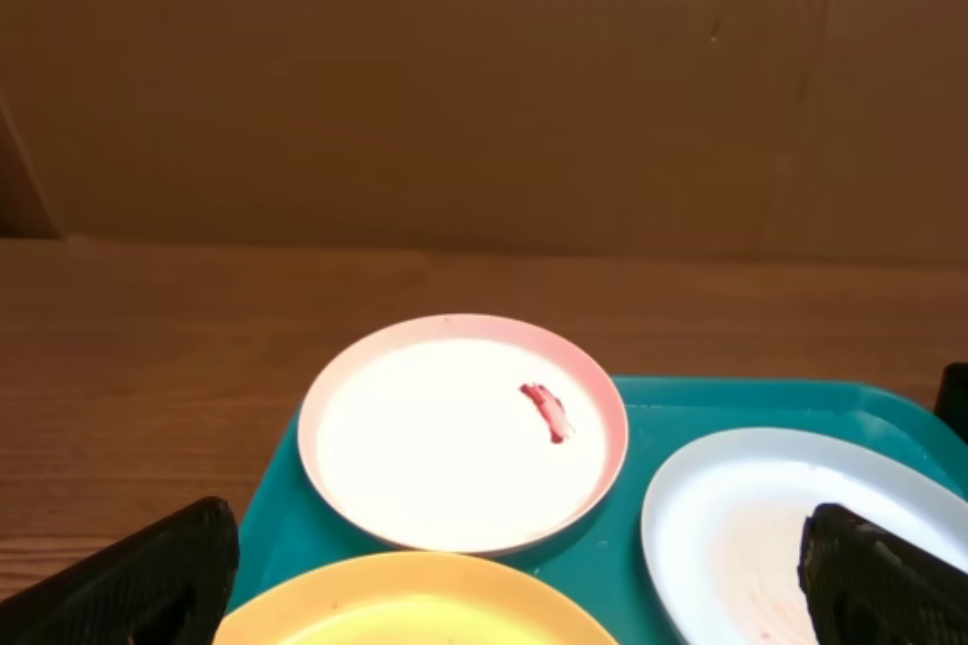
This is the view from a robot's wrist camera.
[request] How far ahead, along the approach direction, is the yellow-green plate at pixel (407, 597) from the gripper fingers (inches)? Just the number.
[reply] 4.1
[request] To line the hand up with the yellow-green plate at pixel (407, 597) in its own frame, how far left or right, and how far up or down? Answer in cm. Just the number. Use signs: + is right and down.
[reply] [-4.9, 14.8]
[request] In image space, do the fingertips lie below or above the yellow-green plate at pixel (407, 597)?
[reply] Above.
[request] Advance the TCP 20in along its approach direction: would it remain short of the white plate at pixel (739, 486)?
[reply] No.
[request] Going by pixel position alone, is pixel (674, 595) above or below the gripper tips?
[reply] Below.
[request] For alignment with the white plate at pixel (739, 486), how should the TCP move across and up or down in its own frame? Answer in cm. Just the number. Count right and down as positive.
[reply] [12.2, 15.2]
